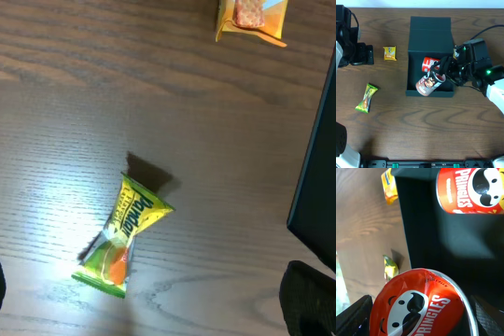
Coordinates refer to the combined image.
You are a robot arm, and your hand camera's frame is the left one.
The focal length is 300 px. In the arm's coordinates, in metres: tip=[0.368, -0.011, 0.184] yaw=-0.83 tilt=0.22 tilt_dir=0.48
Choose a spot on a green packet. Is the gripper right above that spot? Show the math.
Green packet: pixel (119, 233)
Going straight down, the gripper lands at: (127, 154)
Error right in the image ~ -0.006 m
Error up in the image ~ -0.066 m
Image right, in the arm's axes = (cos(yaw), sin(yaw)) = (cos(-0.83), sin(-0.83)) = (0.675, -0.738)
Image up, in the arm's axes = (-sin(yaw), cos(yaw)) = (0.738, 0.675)
Move = error right * image right + error up * image up = -0.006 * (0.675, -0.738) + (-0.066) * (0.738, 0.675) = (-0.053, -0.040) m
New position = tip + move = (0.368, -0.011) + (-0.053, -0.040) = (0.315, -0.051) m
Distance to move = sqrt((-0.053)**2 + (-0.040)**2) = 0.066 m
Lined up (within 0.02 m)? 0.066 >= 0.02, so no
